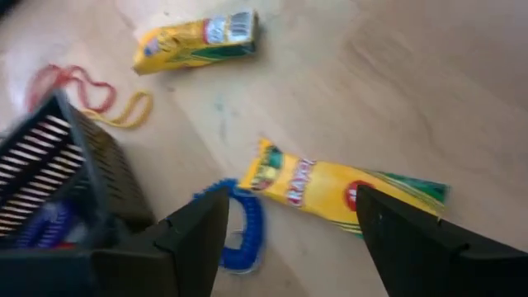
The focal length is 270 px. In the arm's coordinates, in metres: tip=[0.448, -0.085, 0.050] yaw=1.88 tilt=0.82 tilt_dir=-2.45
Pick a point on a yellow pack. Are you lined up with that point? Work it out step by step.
Yellow pack: pixel (342, 194)
Spot straight below the gripper: (302, 202)
Gap right in the image ~ 0.018 m
Gap up in the image ~ 0.004 m
Image right, in the arm's axes = (cos(yaw), sin(yaw)) = (cos(1.88), sin(1.88)) = (-0.304, 0.953)
Image up, in the arm's axes = (-sin(yaw), cos(yaw)) = (-0.953, -0.304)
Move = gap right * image right + gap up * image up = 0.018 * (-0.304, 0.953) + 0.004 * (-0.953, -0.304) = (-0.009, 0.016) m
New position = tip + move = (0.448, -0.085) + (-0.009, 0.016) = (0.439, -0.069) m
Distance to move = sqrt((-0.009)**2 + 0.016**2) = 0.018 m
Lined up (within 0.02 m)? 0.018 < 0.02, so yes
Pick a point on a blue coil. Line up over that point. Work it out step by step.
Blue coil: pixel (247, 229)
Spot straight below the gripper: (302, 202)
Gap right in the image ~ -0.037 m
Gap up in the image ~ -0.009 m
Image right, in the arm's axes = (cos(yaw), sin(yaw)) = (cos(1.88), sin(1.88)) = (-0.304, 0.953)
Image up, in the arm's axes = (-sin(yaw), cos(yaw)) = (-0.953, -0.304)
Move = gap right * image right + gap up * image up = -0.037 * (-0.304, 0.953) + (-0.009) * (-0.953, -0.304) = (0.020, -0.033) m
New position = tip + move = (0.448, -0.085) + (0.020, -0.033) = (0.468, -0.118) m
Distance to move = sqrt(0.020**2 + (-0.033)**2) = 0.039 m
Lined up already (within 0.02 m)? 0.039 >= 0.02, so no
